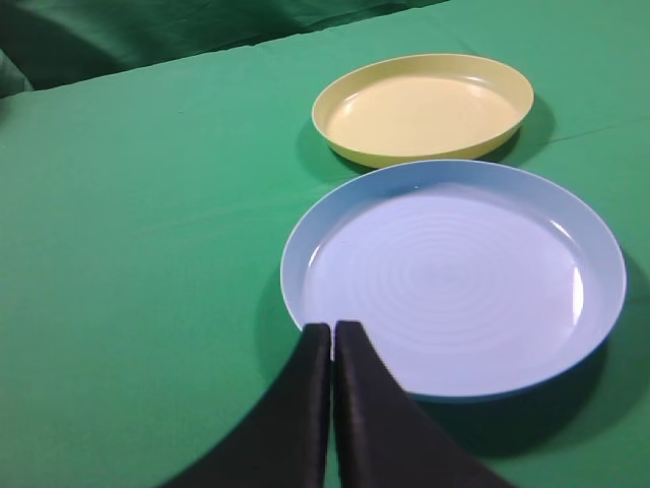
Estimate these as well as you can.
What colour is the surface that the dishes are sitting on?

Green

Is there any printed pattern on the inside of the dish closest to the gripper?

No, its inside is plain, with no printed pattern.

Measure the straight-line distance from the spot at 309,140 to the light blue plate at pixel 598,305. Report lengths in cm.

29.4cm

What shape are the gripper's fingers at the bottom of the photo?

They are two dark, narrow prongs that taper toward their tips.

